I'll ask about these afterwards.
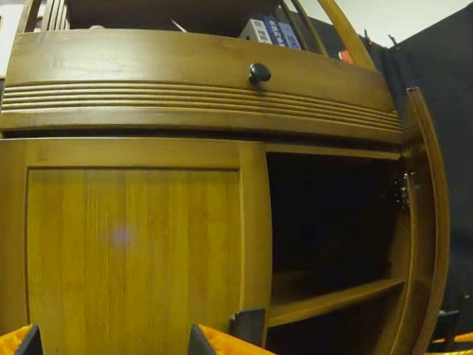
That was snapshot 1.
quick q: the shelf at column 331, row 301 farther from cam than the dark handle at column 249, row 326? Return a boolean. True
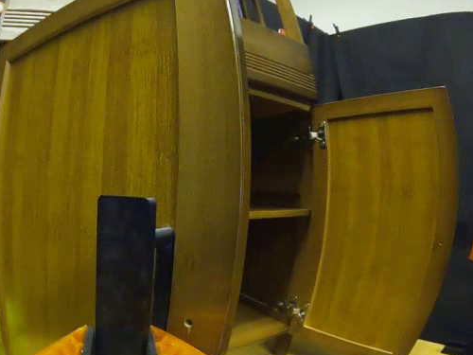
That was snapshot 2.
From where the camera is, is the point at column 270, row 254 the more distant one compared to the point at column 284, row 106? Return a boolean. True
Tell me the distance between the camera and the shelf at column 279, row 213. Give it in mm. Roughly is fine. 451 mm.
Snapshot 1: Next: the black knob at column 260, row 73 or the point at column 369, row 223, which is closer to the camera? The black knob at column 260, row 73.
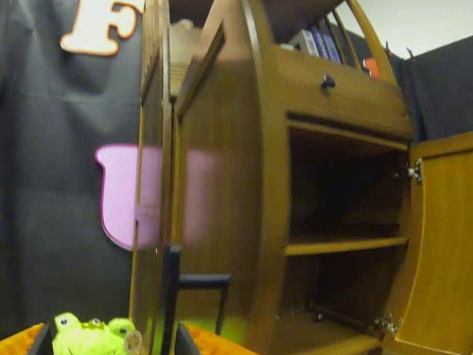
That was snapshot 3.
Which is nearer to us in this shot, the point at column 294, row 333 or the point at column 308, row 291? The point at column 294, row 333.
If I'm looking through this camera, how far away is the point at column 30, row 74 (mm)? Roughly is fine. 533 mm.
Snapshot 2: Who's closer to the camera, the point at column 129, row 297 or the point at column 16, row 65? The point at column 129, row 297.
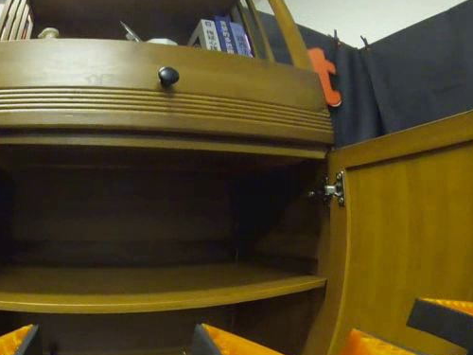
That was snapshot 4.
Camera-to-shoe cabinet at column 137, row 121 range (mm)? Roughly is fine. 292 mm.
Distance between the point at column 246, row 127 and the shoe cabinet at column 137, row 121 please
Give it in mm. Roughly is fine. 125 mm.
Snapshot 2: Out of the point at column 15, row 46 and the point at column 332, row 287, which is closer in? The point at column 15, row 46.
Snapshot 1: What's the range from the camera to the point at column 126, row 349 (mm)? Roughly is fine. 207 mm.
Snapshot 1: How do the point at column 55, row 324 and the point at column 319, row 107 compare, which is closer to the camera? The point at column 55, row 324.
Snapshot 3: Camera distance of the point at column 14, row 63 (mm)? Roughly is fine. 499 mm.
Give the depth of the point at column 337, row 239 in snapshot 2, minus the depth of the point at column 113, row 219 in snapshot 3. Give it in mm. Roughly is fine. -120 mm.
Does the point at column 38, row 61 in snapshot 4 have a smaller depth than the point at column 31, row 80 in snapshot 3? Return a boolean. True
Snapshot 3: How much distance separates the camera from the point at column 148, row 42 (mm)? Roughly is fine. 524 mm.
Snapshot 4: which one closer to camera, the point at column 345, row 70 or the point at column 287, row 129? The point at column 287, row 129.
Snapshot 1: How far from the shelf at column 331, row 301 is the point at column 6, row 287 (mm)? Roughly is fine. 321 mm.
